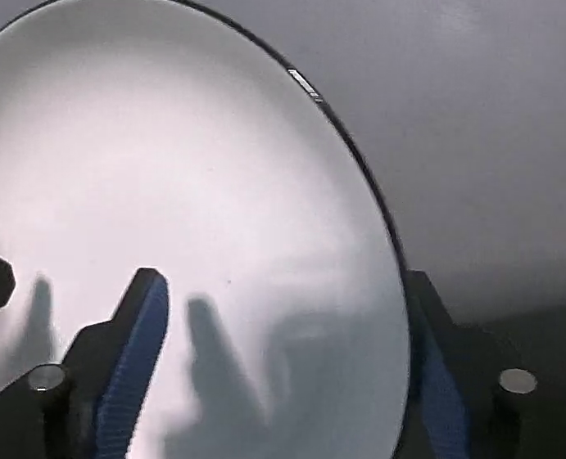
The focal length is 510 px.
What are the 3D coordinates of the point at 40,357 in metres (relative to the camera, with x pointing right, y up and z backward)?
(-0.083, -0.047, -0.157)

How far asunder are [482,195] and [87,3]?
110 mm

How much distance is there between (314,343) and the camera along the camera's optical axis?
128mm

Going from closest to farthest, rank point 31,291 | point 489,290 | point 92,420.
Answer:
point 92,420 < point 489,290 < point 31,291

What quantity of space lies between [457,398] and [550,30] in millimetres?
92

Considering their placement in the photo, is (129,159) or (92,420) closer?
(92,420)

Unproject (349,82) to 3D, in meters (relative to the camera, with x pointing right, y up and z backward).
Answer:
(0.017, 0.038, -0.127)

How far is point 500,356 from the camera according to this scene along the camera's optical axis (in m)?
0.085

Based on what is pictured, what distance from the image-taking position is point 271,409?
13.8 cm

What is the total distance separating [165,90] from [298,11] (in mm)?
42

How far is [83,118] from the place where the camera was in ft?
0.444

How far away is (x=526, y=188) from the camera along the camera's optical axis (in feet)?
0.381

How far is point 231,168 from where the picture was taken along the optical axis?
0.126 m

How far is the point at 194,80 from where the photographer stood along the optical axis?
0.387ft

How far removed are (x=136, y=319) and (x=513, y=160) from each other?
0.313 feet

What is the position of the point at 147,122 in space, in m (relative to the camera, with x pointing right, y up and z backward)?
(-0.037, 0.028, -0.131)

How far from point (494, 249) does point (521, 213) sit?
12 mm

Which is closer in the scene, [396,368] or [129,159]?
[396,368]

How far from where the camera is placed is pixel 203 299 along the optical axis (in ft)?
0.467

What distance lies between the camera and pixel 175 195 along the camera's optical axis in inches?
5.37

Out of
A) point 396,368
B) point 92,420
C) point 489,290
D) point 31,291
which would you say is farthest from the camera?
point 31,291

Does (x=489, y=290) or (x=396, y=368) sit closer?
(x=396, y=368)

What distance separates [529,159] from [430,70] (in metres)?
0.034
